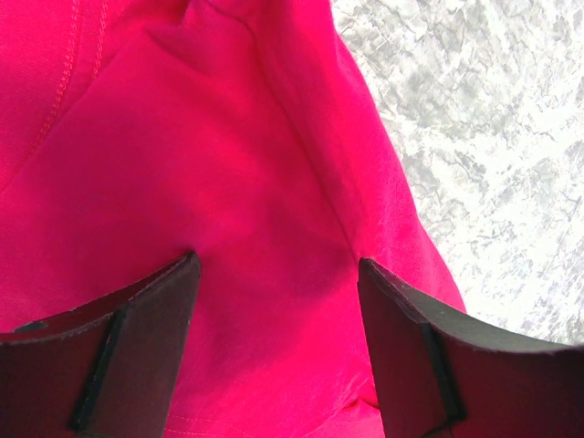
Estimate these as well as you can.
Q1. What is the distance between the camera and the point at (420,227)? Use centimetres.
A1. 19.4 centimetres.

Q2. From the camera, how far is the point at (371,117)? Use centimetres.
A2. 15.4 centimetres.

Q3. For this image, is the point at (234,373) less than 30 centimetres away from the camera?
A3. Yes.

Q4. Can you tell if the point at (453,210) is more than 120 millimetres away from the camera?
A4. Yes.

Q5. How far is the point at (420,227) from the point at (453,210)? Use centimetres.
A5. 5.3 centimetres.

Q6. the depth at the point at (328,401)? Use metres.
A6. 0.194 metres.

